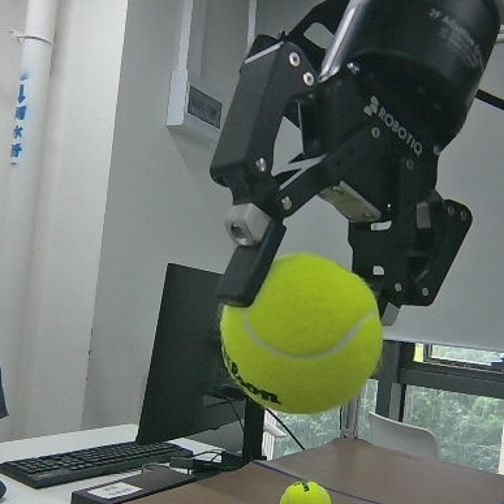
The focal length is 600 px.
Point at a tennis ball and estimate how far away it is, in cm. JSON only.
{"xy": [301, 349], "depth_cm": 23.5}
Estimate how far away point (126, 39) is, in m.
2.366
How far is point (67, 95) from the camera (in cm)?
247.0
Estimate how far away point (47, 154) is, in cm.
250.5
